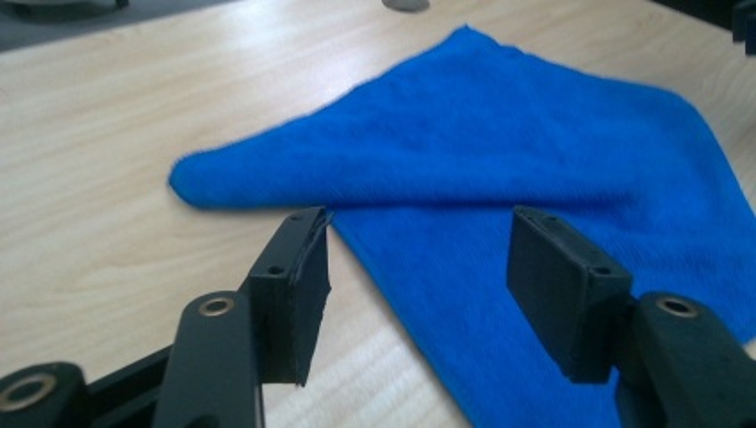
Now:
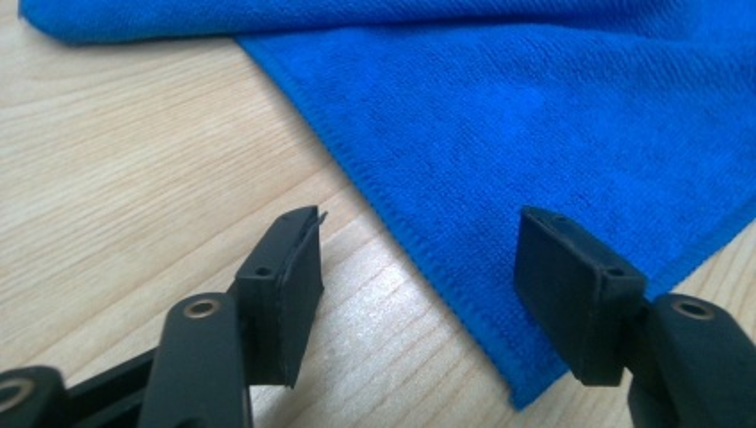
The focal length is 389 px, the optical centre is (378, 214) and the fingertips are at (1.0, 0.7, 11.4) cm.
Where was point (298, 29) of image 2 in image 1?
[367, 205]
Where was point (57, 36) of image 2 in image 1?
[190, 201]
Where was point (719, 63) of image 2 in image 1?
[670, 254]
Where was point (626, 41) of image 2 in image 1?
[605, 233]
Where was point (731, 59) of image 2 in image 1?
[678, 252]
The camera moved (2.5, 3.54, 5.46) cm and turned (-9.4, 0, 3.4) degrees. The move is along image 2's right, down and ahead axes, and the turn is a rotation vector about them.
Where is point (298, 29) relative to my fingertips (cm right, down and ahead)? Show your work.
In image 1: (367, 205)
Lens distortion: small
With the camera's turn undone = (367, 205) rotated by (9.4, 0, -3.4) degrees = (364, 141)
Shift in y = 141 - 29 = 112 px
Pixels from centre = 141 - 214 = -73 px
Depth = (focal length * move down - pixels from centre * move ahead) / shift = (389 * 3.54 - (-73) * 5.46) / 112 = (1377.06 - (-398.58)) / 112 = 1775.64 / 112 = 15.9 cm
Right of the camera = (x - centre x) * depth / focal length = (298 - 378) * 15.9 / 389 = -3.3 cm
Down from the camera = (y - centre y) * depth / focal length = (29 - 214) * 15.9 / 389 = -7.6 cm
From the fingertips = (right, down, depth) - fingertips = (-3.3, -7.6, 15.9) - (1.0, 0.7, 11.4) = (-4.3, -8.3, 4.5) cm
Is that point where the fingertips would close? no
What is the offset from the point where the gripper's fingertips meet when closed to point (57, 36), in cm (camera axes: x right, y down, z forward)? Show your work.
In image 1: (190, 201)
Lens distortion: small
With the camera's turn undone = (190, 201) rotated by (9.4, 0, -3.4) degrees = (184, 148)
Shift in x = 184 - 57 = 127 px
Pixels from centre = 184 - 378 = -194 px
Depth = (focal length * move right - pixels from centre * move ahead) / shift = (389 * 2.5 - (-194) * 5.46) / 127 = (972.5 - (-1059.24)) / 127 = 2031.74 / 127 = 16.0 cm
Right of the camera ≈ -13.4 cm
Down from the camera ≈ -7.4 cm
From the fingertips = (right, down, depth) - fingertips = (-13.4, -7.4, 16.0) - (1.0, 0.7, 11.4) = (-14.4, -8.1, 4.6) cm
Is that point where the fingertips would close? no
